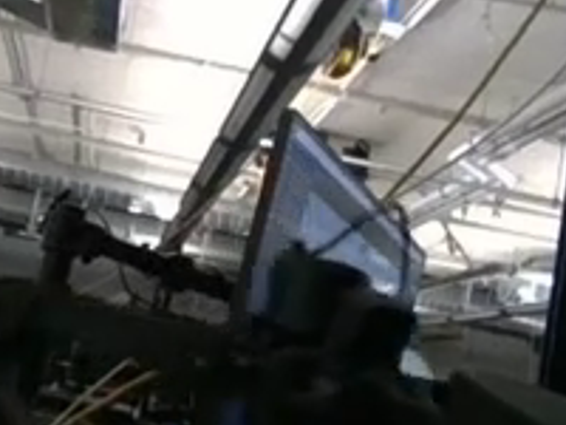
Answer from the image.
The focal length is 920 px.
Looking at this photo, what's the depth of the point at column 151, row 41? 3.76 metres
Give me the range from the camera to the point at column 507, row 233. 4.76 metres
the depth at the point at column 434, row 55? 3.73 metres
